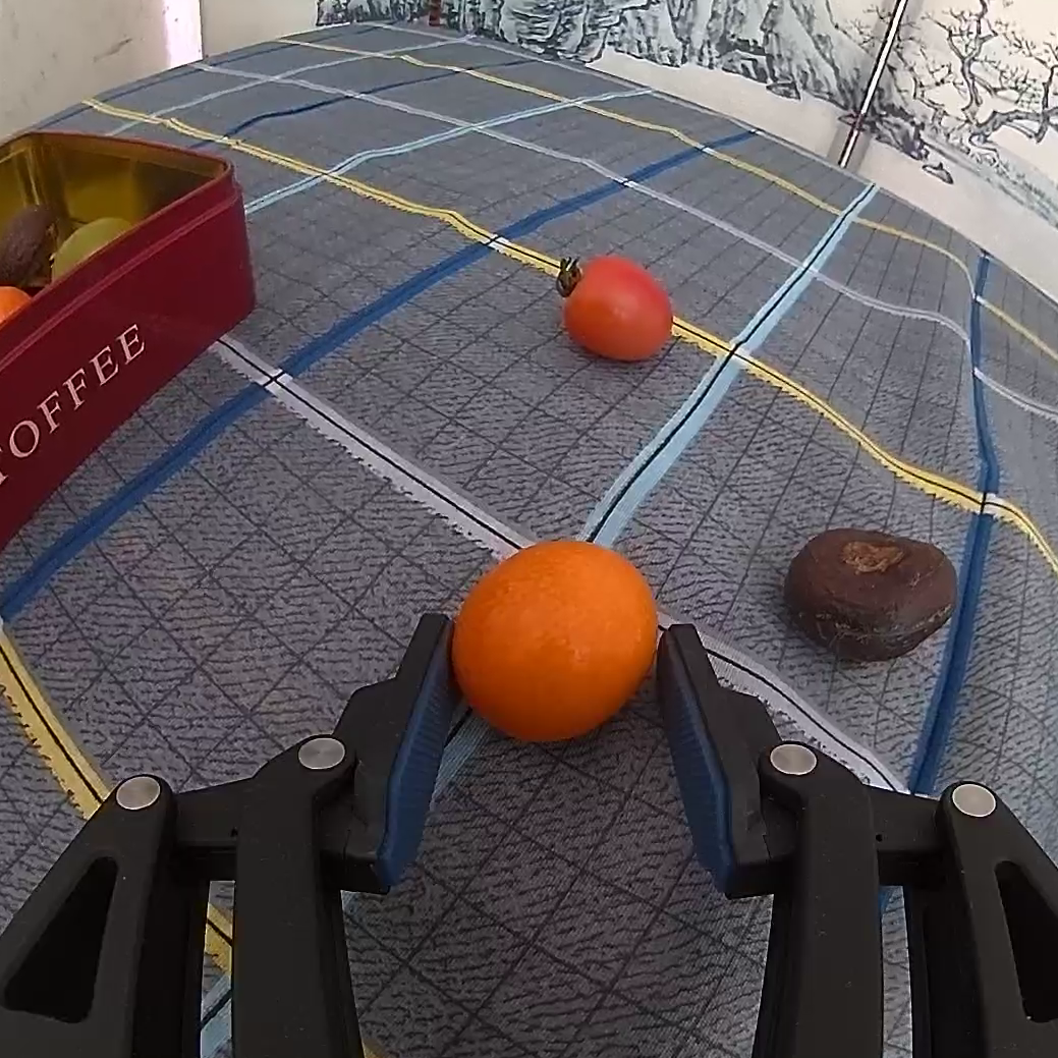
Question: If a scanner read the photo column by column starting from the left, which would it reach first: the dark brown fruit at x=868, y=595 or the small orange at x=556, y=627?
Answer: the small orange

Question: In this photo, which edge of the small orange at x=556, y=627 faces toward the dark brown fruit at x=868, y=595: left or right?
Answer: right

